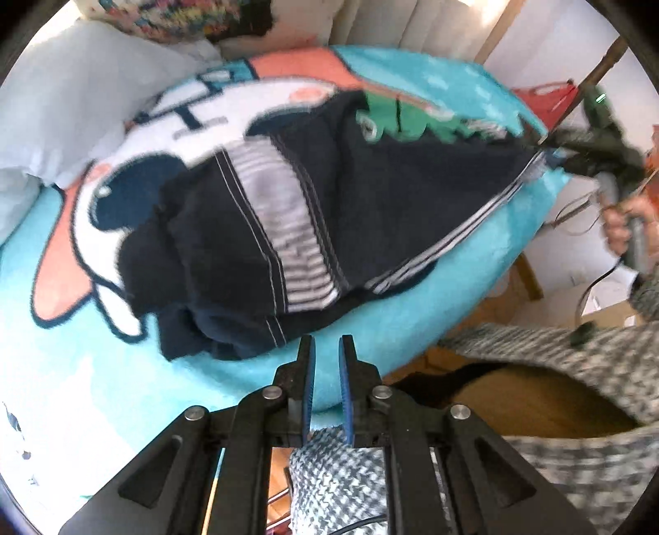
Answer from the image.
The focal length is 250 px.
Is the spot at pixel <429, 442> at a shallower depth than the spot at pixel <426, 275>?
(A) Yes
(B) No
A
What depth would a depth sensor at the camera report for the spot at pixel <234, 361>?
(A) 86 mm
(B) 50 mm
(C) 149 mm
C
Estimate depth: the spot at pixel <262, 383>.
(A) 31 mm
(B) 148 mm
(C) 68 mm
B
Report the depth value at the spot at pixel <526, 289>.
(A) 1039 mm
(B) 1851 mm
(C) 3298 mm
A
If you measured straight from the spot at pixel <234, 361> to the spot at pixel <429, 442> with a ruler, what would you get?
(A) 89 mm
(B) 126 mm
B
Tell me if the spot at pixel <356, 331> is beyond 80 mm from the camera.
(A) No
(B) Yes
B
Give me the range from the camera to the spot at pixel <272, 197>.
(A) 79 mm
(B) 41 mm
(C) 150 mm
C
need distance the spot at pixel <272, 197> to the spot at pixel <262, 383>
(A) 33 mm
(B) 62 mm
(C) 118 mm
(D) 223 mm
C
